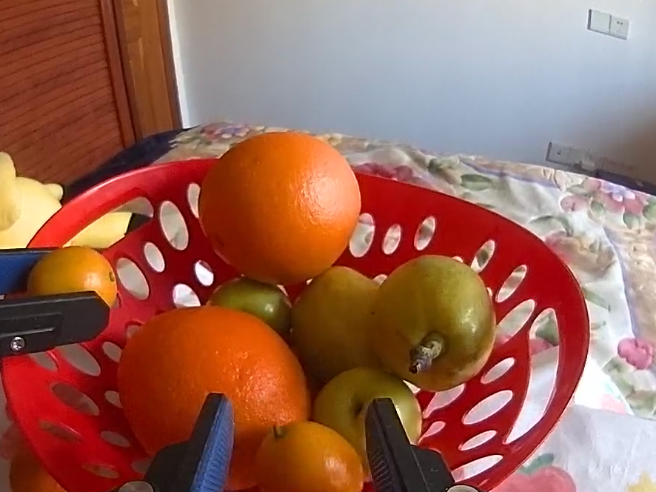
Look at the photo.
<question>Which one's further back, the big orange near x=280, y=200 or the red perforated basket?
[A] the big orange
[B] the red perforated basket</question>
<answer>A</answer>
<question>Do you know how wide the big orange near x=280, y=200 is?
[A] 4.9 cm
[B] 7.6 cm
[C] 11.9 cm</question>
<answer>B</answer>
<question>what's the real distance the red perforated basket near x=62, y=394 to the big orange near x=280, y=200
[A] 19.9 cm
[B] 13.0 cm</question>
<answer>B</answer>
